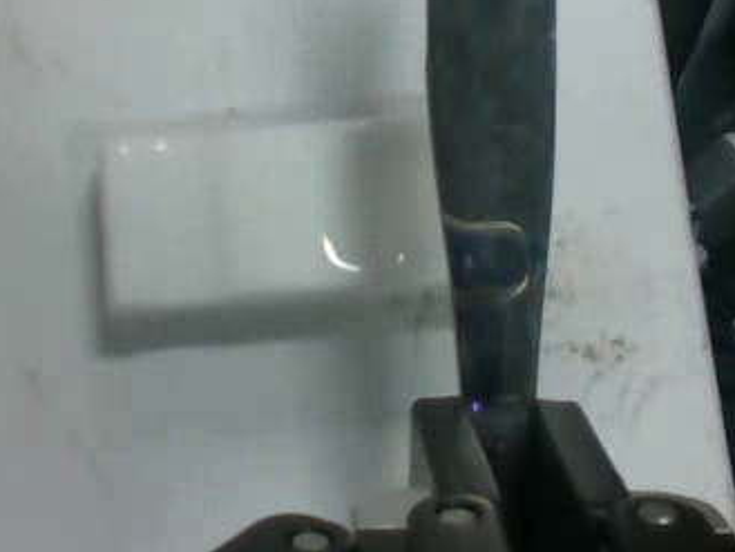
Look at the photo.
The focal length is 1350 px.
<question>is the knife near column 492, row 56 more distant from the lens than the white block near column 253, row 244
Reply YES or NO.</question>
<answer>NO</answer>
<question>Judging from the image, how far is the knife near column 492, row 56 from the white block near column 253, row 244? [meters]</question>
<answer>0.067 meters</answer>
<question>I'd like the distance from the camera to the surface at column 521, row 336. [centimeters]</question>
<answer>18.5 centimeters</answer>
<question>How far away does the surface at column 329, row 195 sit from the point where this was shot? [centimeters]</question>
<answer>23.2 centimeters</answer>
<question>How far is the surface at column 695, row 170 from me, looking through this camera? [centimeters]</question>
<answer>54.7 centimeters</answer>
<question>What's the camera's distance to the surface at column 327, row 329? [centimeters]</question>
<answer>24.3 centimeters</answer>
